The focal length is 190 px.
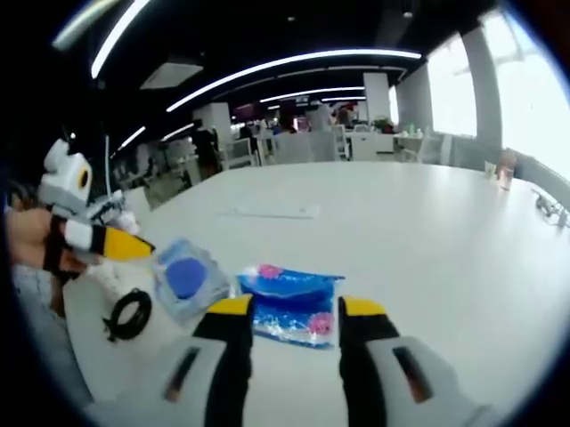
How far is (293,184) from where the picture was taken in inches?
26.51

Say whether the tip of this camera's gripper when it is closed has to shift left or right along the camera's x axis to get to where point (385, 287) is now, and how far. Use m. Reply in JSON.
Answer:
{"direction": "right", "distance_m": 0.113}

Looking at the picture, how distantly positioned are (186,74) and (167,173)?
3.31m

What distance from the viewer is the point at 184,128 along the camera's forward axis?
4713mm

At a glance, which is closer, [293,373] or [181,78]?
[293,373]

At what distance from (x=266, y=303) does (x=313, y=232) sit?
0.19m

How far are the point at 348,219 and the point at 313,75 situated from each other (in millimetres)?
5534

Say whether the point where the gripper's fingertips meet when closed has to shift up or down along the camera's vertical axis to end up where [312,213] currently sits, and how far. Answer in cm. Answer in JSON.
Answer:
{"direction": "up", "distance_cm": 6.0}

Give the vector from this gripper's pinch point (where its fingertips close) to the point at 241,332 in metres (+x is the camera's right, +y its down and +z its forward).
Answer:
(-0.033, -0.007, -0.063)

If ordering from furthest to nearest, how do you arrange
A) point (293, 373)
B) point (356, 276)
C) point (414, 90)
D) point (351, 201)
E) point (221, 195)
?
point (414, 90)
point (221, 195)
point (351, 201)
point (356, 276)
point (293, 373)

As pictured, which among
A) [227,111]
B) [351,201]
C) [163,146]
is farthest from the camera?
[227,111]

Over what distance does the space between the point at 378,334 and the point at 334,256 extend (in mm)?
240

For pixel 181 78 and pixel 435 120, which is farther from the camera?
pixel 435 120

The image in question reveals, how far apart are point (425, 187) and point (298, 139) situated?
0.98 meters

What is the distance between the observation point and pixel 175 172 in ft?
13.82

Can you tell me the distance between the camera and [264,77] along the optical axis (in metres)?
4.14

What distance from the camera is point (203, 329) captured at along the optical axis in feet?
0.20

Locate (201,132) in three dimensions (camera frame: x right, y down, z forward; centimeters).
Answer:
(-168.7, -154.8, 288.1)

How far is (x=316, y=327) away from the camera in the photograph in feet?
0.60

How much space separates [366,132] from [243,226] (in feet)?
9.28

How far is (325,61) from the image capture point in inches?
132.86

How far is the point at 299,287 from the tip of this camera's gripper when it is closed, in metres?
0.09

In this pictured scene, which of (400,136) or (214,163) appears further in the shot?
(214,163)

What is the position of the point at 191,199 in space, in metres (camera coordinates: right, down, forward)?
(-0.439, -0.071, 0.720)

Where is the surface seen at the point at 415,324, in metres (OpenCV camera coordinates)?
(0.142, 0.126, 0.155)

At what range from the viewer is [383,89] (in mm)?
3911

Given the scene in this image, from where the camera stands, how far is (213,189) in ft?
2.59
